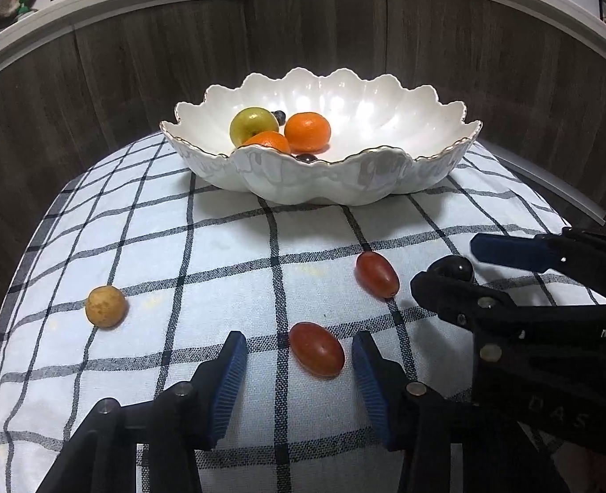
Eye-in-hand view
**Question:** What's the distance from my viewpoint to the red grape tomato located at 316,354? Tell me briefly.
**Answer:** It's 4.3in away.

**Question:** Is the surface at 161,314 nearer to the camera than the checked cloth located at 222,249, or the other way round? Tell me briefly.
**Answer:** That's the surface at 161,314.

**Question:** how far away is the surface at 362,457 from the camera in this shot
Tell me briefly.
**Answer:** Maybe 3.3in.

